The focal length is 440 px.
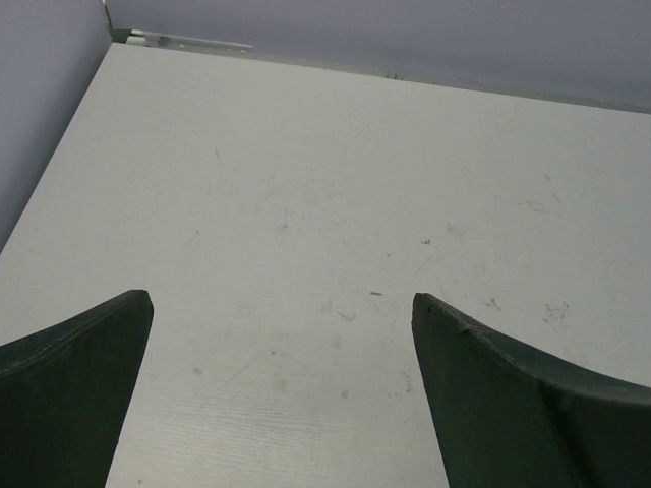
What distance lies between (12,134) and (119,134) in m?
0.117

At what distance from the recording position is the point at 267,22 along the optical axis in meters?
0.648

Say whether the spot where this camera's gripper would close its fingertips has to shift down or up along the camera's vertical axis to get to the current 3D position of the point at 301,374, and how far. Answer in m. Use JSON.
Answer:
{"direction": "down", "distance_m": 0.103}

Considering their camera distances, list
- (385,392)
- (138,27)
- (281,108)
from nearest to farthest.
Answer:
(385,392) → (281,108) → (138,27)

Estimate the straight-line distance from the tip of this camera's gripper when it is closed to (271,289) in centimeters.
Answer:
30.7

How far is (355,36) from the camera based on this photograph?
2.162ft

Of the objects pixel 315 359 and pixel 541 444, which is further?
pixel 315 359

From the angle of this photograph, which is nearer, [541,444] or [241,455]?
[541,444]

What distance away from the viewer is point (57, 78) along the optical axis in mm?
532

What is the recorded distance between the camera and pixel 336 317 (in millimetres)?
444

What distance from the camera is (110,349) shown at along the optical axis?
0.370 ft

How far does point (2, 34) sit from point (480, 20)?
59.0cm

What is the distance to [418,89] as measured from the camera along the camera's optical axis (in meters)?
0.654

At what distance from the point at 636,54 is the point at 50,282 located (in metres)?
0.821

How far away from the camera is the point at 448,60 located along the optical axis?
686 mm

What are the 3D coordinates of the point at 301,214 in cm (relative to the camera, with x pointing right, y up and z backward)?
(-2.8, 3.4, -50.7)

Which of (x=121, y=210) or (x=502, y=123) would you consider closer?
(x=121, y=210)

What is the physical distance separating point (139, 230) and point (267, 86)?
11.14 inches

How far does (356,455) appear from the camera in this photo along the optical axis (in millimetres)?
377

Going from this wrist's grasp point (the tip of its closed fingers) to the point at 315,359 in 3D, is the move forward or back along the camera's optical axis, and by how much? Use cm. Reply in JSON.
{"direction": "forward", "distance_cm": 27.0}

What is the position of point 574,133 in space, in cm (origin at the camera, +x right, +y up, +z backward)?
(34.9, 15.5, -64.2)

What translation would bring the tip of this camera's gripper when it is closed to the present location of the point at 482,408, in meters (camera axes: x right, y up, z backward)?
(0.049, -0.016, 0.054)

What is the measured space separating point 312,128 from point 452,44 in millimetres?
259

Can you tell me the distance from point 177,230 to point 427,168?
31.9 centimetres

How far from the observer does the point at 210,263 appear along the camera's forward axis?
0.458m

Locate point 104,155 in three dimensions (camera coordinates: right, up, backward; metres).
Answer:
(-0.269, 0.108, -0.517)

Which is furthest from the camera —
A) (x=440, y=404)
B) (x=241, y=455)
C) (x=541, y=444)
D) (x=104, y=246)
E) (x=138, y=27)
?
(x=138, y=27)
